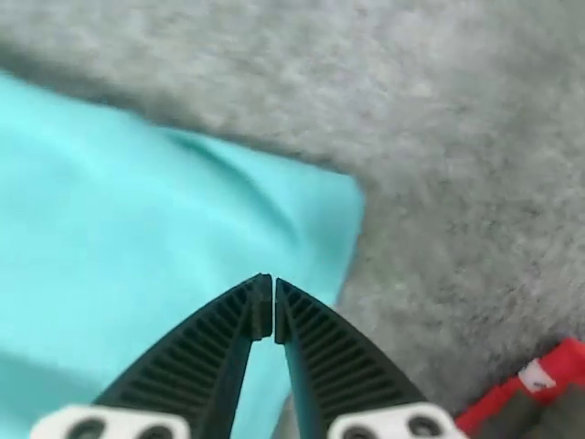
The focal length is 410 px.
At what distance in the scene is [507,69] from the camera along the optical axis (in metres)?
0.15

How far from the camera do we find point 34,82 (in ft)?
0.45

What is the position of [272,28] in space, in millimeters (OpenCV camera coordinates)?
(-10, -65, 140)

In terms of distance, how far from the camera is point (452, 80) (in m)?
0.15

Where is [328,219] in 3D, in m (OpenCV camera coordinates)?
(0.010, 0.000, 0.152)

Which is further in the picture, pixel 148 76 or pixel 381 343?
pixel 381 343

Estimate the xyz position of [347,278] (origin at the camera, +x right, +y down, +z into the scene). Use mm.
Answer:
(19, 24, 168)

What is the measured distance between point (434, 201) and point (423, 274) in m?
0.03

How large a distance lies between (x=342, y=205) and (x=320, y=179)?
1.3 centimetres

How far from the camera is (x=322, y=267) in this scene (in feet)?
0.51

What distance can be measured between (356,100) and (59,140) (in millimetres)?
102

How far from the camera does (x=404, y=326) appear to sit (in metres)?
0.18

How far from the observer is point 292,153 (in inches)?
5.97

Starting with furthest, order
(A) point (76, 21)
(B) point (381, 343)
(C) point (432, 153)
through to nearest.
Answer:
(B) point (381, 343) → (C) point (432, 153) → (A) point (76, 21)

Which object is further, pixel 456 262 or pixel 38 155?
pixel 456 262

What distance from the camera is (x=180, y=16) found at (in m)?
0.14

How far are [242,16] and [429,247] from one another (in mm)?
110

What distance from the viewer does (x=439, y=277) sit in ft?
0.56

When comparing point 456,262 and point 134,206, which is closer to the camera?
point 134,206

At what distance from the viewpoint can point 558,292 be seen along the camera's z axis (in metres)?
0.18

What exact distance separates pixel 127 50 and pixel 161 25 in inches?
0.56

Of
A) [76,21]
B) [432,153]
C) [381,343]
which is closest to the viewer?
[76,21]
